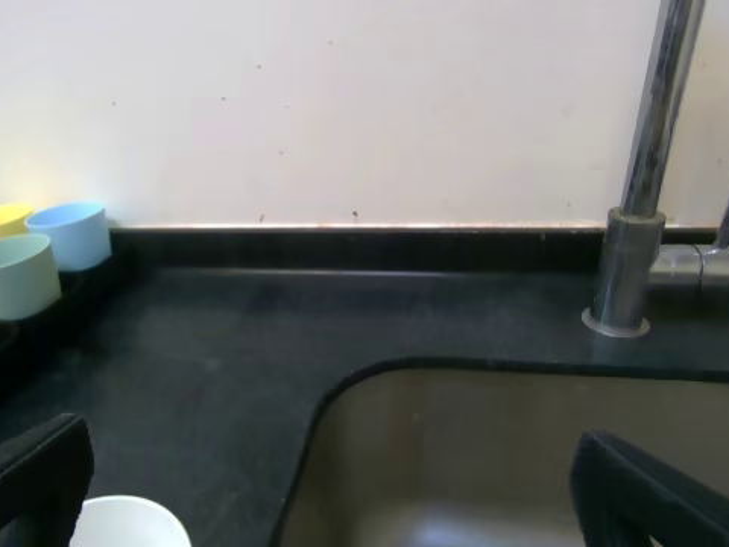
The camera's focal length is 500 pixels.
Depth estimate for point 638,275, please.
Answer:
It's 37.6 cm away.
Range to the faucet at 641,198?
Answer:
36.3 cm.
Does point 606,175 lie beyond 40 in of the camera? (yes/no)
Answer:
No
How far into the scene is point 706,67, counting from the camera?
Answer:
The depth is 42.8 cm.
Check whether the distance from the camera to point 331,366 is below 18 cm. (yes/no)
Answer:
No
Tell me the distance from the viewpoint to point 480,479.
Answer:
The depth is 29.0 cm.
